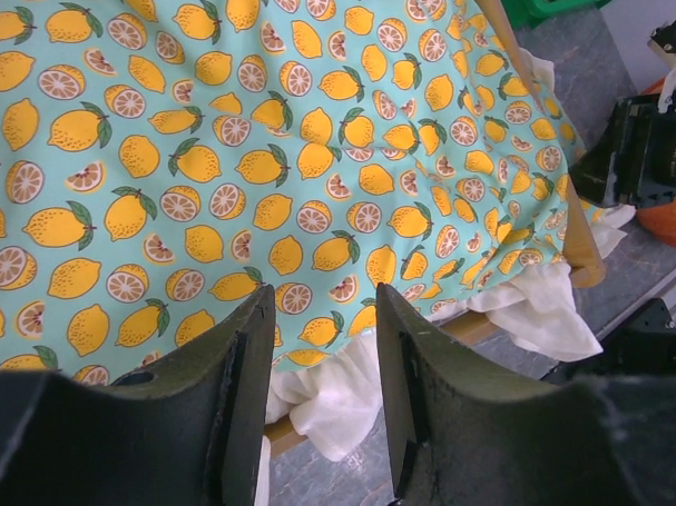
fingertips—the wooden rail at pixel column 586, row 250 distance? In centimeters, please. 33.6cm
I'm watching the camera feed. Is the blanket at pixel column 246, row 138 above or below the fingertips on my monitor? above
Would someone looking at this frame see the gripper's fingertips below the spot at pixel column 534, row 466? no
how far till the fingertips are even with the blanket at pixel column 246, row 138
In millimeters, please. 116mm
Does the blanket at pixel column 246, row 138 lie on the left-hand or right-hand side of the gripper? left
